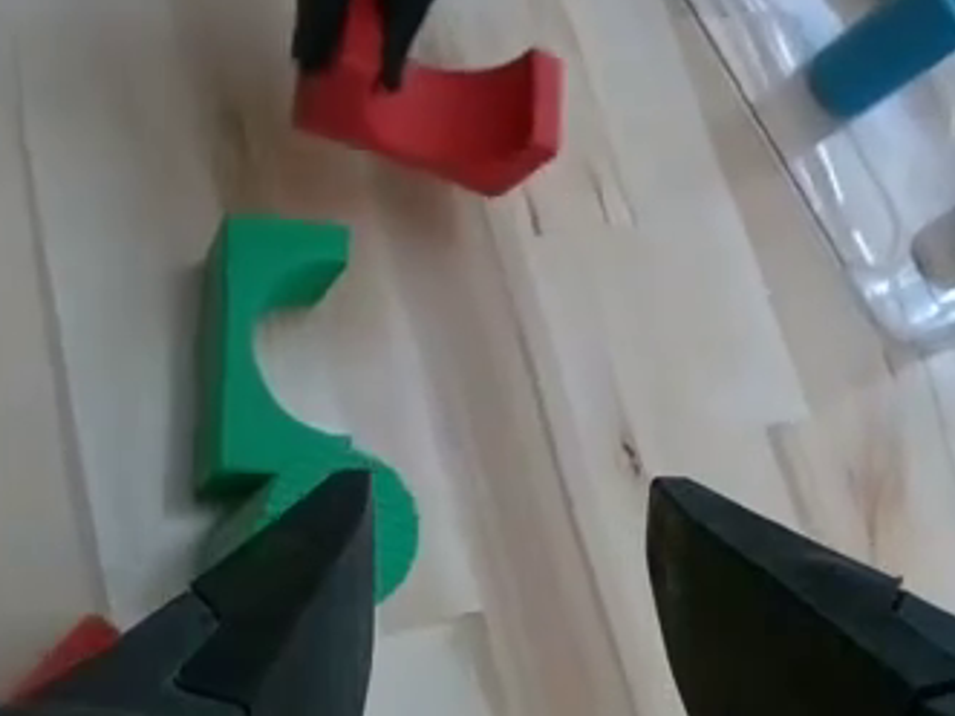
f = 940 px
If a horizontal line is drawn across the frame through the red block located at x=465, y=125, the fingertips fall below it.
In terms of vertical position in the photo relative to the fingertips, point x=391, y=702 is further down.
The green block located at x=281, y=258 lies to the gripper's left.
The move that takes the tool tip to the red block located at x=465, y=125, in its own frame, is 0.4 cm left, 2.6 cm up and 14.3 cm forward.
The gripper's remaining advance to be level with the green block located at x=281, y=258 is 11.0 cm.
